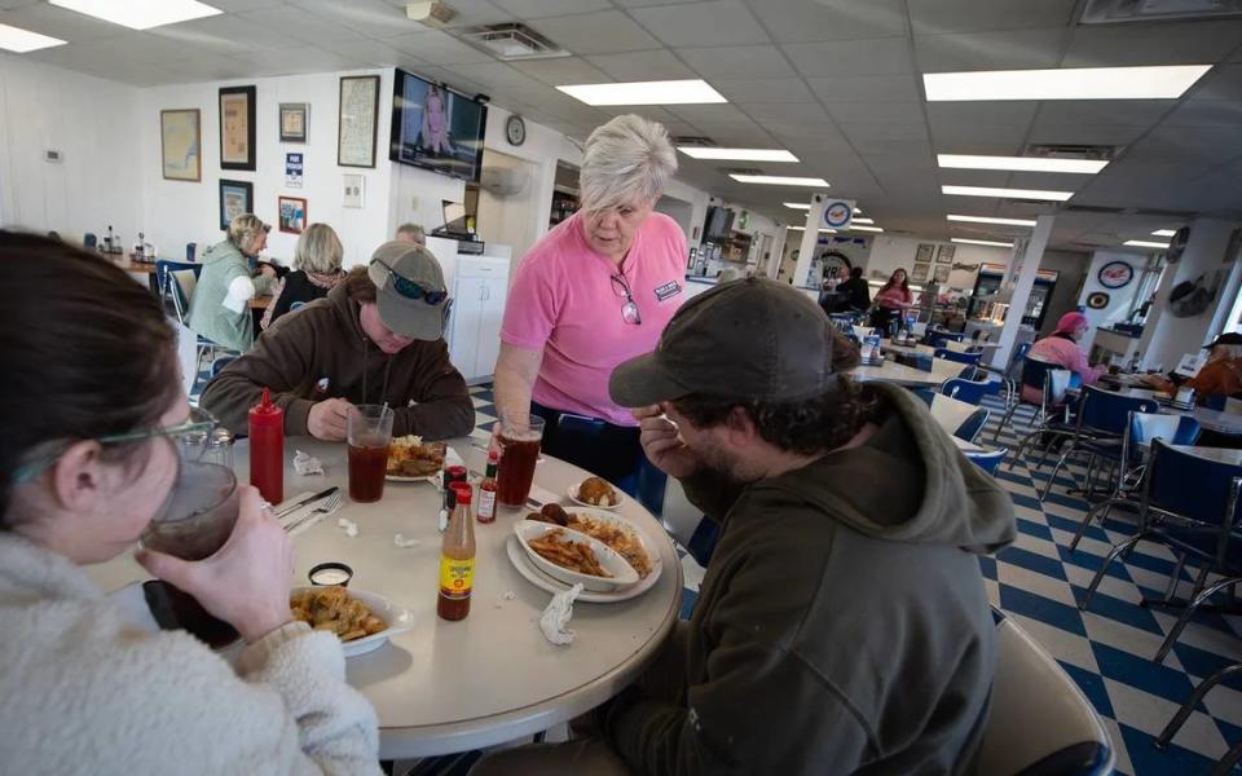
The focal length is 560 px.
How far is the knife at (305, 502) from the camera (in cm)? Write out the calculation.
Opposite edges: (275, 514), (337, 486)
Physical size across the view ~ 14.7 cm
Size in pixels = sqrt((337 - 275)**2 + (514 - 486)**2) = 68 px
Distance = focal length * physical size / size in pixels = 560 * 14.7 / 68 = 121.1 cm
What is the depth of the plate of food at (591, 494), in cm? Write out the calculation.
Opposite edges: (568, 488), (622, 497)
Physical size across the view ~ 14.1 cm
Size in pixels = sqrt((622 - 568)**2 + (497 - 488)**2) = 55 px
Distance = focal length * physical size / size in pixels = 560 * 14.1 / 55 = 143.6 cm
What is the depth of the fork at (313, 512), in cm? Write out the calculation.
Opposite edges: (281, 523), (340, 491)
Physical size across the view ~ 14.3 cm
Size in pixels = sqrt((340 - 281)**2 + (523 - 491)**2) = 67 px
Distance = focal length * physical size / size in pixels = 560 * 14.3 / 67 = 119.5 cm
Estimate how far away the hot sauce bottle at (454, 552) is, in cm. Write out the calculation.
Opposite edges: (464, 484), (452, 621)
Physical size across the view ~ 22.4 cm
Size in pixels = sqrt((464 - 452)**2 + (621 - 484)**2) = 138 px
Distance = focal length * physical size / size in pixels = 560 * 22.4 / 138 = 90.9 cm
